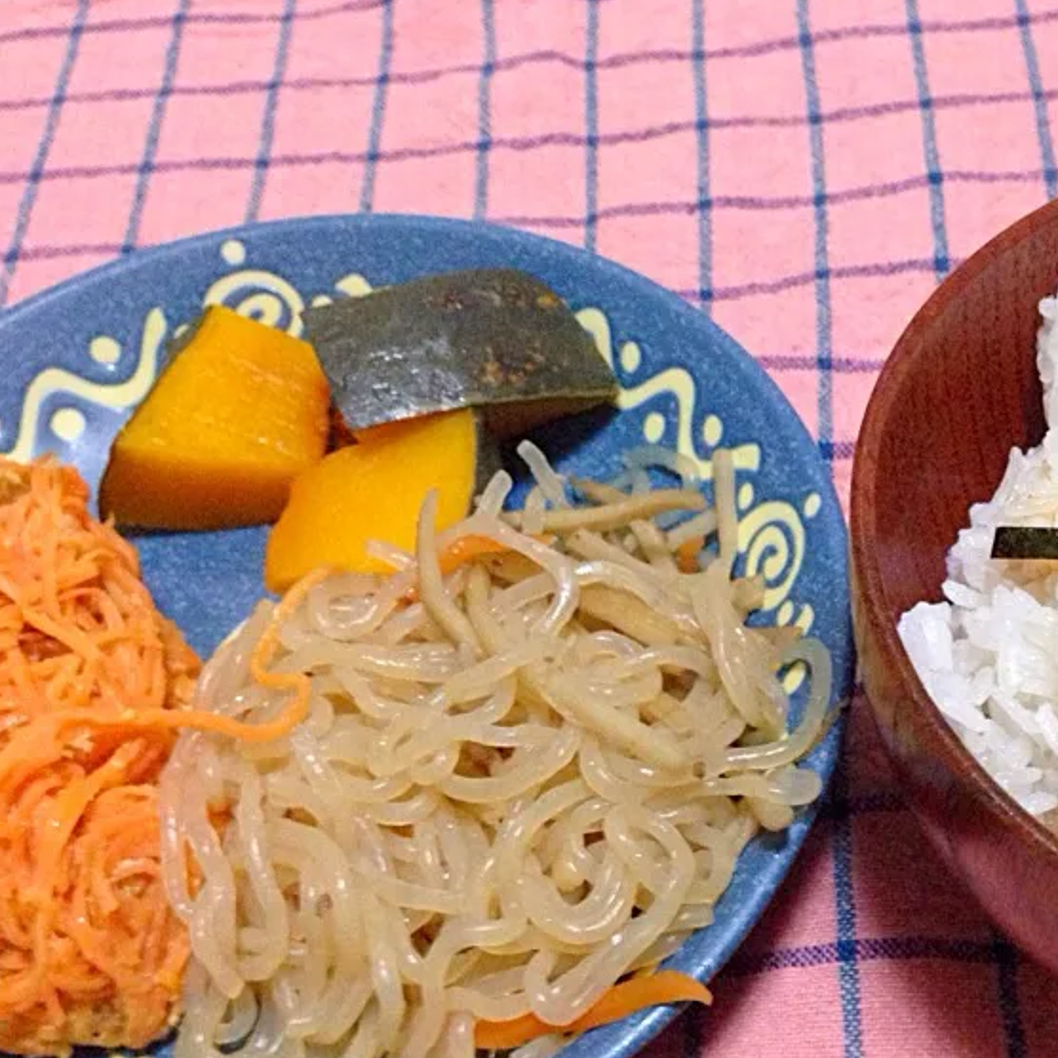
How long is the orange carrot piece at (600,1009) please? About 0.037 metres
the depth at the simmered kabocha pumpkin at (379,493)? About 0.388 metres
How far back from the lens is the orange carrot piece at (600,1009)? About 0.325 metres
